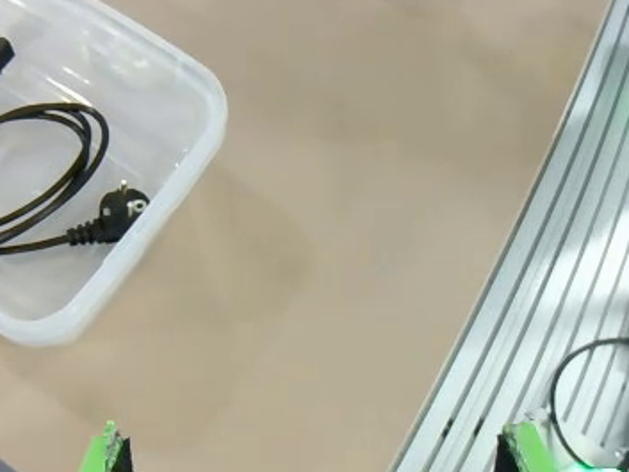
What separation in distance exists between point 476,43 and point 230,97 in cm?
26.8

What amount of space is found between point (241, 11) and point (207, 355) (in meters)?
0.322

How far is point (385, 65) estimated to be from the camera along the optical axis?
0.593 metres

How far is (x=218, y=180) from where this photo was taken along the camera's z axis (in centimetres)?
51.0

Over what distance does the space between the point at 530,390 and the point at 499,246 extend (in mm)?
212

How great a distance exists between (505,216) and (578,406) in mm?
268

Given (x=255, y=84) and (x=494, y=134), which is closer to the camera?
(x=255, y=84)

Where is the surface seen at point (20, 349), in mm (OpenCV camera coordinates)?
(-211, 79, 424)

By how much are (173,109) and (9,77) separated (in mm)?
172

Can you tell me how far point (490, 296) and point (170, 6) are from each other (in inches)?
17.80

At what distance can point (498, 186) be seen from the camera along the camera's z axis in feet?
1.877

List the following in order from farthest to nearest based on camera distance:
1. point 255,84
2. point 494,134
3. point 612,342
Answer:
point 612,342 → point 494,134 → point 255,84

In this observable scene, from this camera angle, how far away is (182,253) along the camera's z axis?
481mm

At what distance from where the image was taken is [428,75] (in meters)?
0.601

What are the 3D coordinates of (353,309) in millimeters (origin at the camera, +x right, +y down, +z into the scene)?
(30, 56, 495)

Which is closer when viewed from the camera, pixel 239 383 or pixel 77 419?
pixel 77 419

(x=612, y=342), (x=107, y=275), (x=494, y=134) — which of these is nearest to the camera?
(x=107, y=275)

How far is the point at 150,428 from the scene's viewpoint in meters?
0.427

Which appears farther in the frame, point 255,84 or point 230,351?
point 255,84

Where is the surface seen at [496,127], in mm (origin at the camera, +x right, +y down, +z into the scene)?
(174, -106, 598)

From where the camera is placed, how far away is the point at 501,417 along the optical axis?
2.126 ft

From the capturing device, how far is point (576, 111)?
836 millimetres

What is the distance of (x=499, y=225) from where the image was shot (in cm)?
55.6
